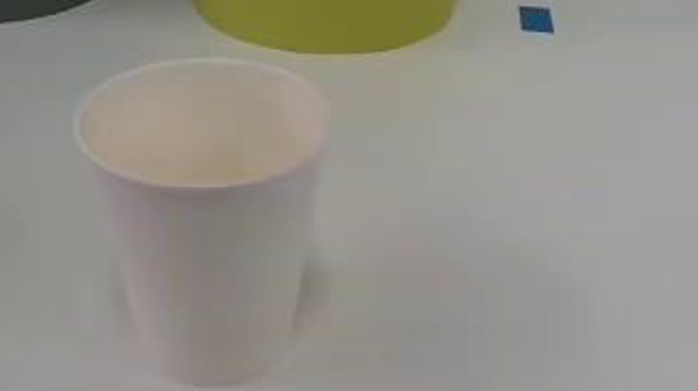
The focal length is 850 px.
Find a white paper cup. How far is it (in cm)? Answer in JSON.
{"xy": [205, 213], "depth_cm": 21.2}
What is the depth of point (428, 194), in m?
0.355
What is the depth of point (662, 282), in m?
0.314
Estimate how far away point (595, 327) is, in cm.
29.4
